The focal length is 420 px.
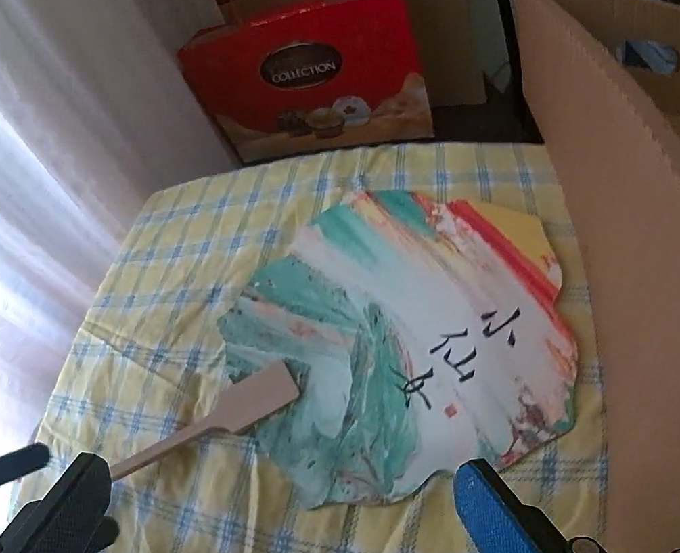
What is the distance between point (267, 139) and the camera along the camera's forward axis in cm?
64.3

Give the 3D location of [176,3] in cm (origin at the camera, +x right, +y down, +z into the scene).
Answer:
(-22.6, -43.1, 50.3)

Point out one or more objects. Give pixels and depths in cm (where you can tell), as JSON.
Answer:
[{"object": "large open cardboard box", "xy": [652, 267]}, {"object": "fan", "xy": [415, 348], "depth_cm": 20.6}, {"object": "red gift bag", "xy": [314, 71], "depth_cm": 53.6}]

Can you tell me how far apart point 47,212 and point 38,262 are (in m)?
0.071

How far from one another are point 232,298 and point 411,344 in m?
0.121

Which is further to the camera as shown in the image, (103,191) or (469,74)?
(469,74)

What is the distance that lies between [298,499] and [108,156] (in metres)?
0.361

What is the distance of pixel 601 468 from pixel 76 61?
0.521m

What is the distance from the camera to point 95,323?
11.63 inches

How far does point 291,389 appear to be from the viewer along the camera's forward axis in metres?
0.208

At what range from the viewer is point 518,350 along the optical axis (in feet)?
0.620

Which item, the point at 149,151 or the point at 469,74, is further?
the point at 469,74

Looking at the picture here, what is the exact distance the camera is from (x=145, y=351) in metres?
0.256

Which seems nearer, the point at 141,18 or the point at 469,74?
the point at 141,18

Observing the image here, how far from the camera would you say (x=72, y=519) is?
0.064 metres

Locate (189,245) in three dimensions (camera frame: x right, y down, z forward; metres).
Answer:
(-0.118, -0.027, 0.314)

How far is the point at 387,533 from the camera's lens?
154 mm

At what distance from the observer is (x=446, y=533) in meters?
0.148
